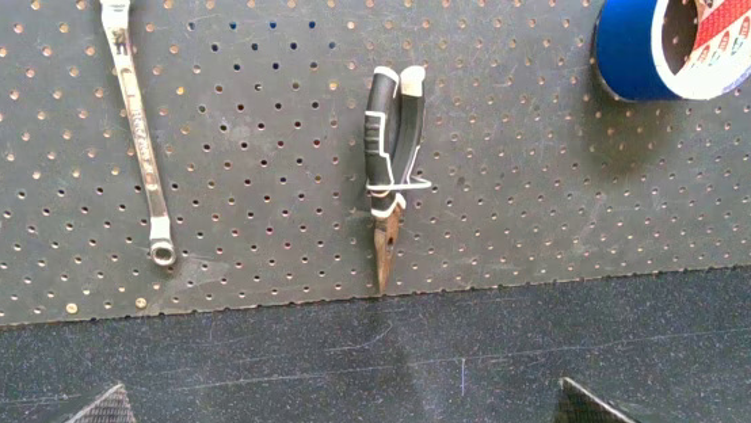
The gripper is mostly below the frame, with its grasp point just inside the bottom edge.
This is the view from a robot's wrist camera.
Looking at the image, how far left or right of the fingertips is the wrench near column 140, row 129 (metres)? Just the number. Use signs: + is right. -0.142
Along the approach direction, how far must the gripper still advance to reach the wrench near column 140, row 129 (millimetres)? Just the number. 214
